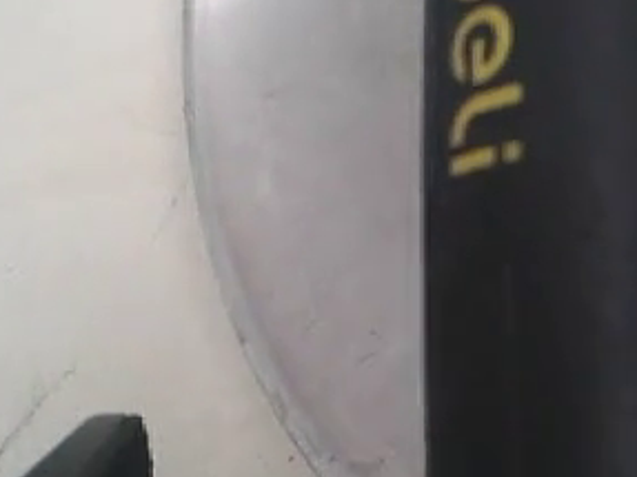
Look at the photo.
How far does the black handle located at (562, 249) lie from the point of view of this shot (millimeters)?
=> Its depth is about 92 mm.
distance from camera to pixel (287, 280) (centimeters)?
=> Around 19.2 cm.
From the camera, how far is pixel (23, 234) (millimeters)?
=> Around 306 mm.
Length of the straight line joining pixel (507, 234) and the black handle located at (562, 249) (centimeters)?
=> Around 0.5 cm.
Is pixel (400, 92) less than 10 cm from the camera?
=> no
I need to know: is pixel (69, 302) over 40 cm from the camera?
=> no
